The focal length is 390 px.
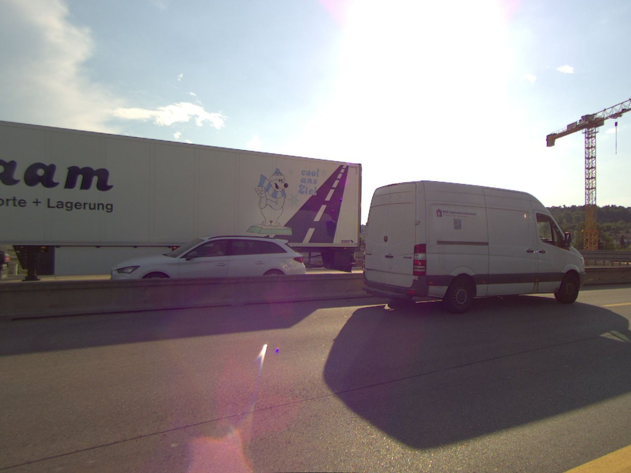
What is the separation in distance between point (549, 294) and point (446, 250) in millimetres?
3551

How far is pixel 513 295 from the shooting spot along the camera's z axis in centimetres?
998

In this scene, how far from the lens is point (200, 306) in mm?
7749

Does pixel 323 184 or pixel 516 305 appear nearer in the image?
pixel 516 305

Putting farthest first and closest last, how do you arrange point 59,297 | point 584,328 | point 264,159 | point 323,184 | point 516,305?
point 323,184
point 264,159
point 516,305
point 59,297
point 584,328

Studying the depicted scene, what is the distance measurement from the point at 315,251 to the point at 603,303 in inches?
270

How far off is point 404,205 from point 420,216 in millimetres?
416

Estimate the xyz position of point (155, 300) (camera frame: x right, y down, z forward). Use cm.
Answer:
(-307, 118, 748)

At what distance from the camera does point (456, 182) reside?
7.97 m

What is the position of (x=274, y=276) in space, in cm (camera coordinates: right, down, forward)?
(-90, 84, 855)

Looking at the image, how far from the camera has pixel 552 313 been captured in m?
7.71

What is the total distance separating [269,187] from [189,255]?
13.2ft

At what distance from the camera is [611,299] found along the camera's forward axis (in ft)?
31.3

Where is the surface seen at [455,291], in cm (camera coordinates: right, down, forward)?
(285, 106, 784)

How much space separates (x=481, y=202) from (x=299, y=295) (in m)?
4.40

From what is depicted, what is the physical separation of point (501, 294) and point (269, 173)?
754 centimetres

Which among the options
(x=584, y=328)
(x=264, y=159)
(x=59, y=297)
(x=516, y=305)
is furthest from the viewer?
(x=264, y=159)

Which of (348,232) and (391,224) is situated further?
(348,232)

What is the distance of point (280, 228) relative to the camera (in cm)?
1263

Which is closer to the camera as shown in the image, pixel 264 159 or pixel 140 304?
pixel 140 304

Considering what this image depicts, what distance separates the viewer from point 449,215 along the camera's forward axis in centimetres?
772

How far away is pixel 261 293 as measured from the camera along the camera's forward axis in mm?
8437

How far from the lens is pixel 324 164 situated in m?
13.3
